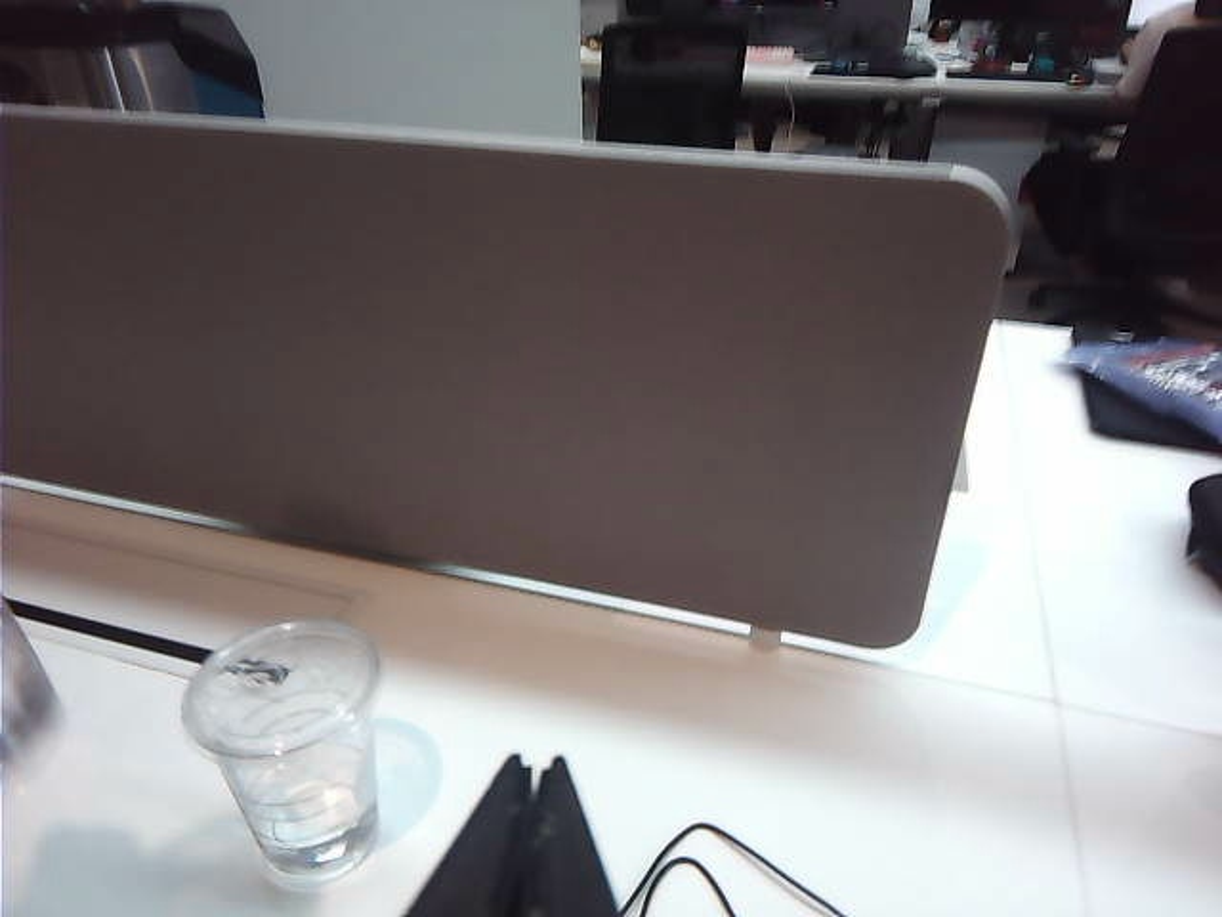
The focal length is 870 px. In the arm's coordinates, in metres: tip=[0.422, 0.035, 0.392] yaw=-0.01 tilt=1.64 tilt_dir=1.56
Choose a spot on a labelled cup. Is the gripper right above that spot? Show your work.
Labelled cup: at (293, 747)
Where the gripper would land: below the image
Gap right in the image ≈ -0.148 m
Gap up in the image ≈ 0.239 m
Image right, in the arm's axes = (cos(yaw), sin(yaw)) = (cos(-0.01), sin(-0.01)) = (1.000, -0.010)
Image up, in the arm's axes = (-sin(yaw), cos(yaw)) = (0.010, 1.000)
Move = gap right · image right + gap up · image up = -0.148 · (1.000, -0.010) + 0.239 · (0.010, 1.000) = (-0.146, 0.240) m
New position = tip + move = (0.422, 0.035) + (-0.146, 0.240) = (0.276, 0.275) m
Distance to move = √((-0.146)² + 0.240²) = 0.281 m
Lined up (within 0.02 m)? 0.281 ≥ 0.02, so no
